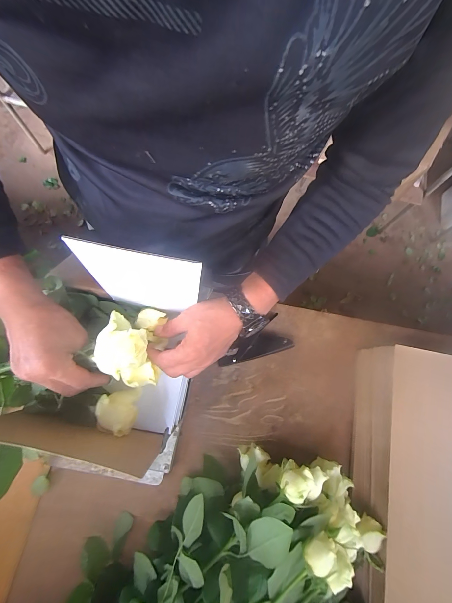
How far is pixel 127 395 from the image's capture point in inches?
13.79

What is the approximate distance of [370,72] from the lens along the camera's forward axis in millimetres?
153

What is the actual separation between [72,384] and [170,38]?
0.33 metres

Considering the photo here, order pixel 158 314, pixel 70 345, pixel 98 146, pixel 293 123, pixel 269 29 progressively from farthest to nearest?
pixel 158 314 → pixel 70 345 → pixel 98 146 → pixel 293 123 → pixel 269 29

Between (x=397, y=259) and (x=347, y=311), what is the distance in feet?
1.40

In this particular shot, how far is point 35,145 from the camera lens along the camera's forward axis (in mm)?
1393

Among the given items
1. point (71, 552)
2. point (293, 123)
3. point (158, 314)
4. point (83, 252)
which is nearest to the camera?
point (293, 123)

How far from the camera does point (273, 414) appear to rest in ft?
1.67

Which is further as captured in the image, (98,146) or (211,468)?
(211,468)

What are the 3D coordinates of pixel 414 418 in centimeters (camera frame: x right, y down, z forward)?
(32.1, 19.9, 44.8)

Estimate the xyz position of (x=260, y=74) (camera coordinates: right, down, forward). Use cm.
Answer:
(1.9, -12.4, 14.4)

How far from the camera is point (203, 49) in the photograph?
13.7 cm

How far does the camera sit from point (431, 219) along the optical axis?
4.719 ft

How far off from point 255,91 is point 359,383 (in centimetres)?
51.7

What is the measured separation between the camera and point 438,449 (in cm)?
43.4

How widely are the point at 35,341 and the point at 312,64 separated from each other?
0.34m

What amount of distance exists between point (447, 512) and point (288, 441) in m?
0.25

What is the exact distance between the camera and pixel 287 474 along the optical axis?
367mm

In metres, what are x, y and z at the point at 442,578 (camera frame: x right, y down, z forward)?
(0.315, 0.402, 0.384)

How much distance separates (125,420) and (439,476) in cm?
49.4

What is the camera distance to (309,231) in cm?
31.2

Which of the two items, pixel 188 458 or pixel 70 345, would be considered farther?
pixel 188 458

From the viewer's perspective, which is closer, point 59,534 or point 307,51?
point 307,51
